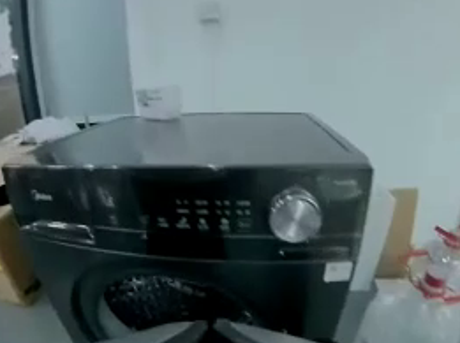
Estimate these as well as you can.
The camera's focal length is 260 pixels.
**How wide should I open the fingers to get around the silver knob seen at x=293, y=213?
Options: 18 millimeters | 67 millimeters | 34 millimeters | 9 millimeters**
67 millimeters

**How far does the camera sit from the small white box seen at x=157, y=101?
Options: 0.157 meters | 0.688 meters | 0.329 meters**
0.688 meters

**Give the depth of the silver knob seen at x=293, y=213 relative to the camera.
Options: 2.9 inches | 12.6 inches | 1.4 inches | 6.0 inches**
12.6 inches

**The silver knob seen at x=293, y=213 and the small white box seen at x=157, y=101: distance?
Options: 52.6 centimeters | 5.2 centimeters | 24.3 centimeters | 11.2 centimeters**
52.6 centimeters

